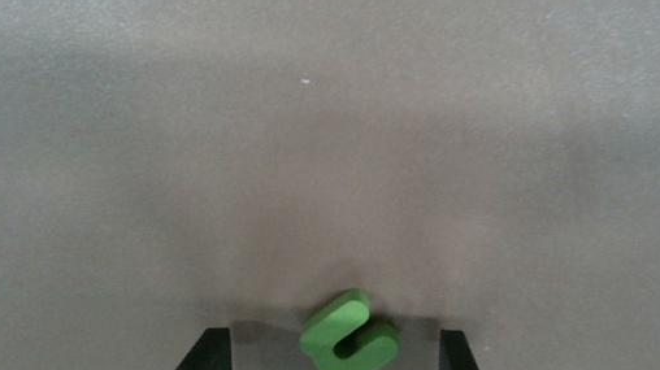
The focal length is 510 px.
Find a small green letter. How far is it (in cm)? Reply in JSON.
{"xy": [350, 335], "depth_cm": 15.7}
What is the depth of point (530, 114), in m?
0.144
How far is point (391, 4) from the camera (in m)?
0.138
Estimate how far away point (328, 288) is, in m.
0.155
